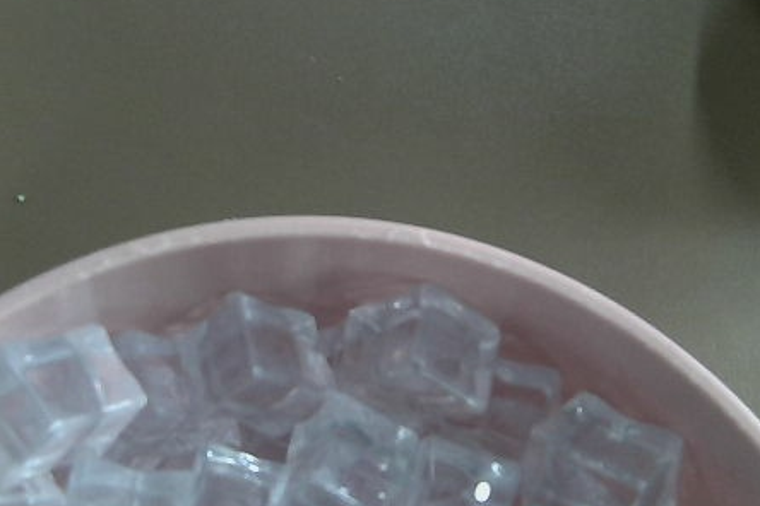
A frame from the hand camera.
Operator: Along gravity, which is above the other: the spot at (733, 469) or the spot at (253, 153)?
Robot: The spot at (733, 469)
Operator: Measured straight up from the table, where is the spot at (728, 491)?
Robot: Approx. 0.082 m
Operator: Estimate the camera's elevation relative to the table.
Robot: Approx. 0.228 m
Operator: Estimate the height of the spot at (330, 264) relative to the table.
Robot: Approx. 0.083 m
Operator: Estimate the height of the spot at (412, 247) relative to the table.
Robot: Approx. 0.094 m
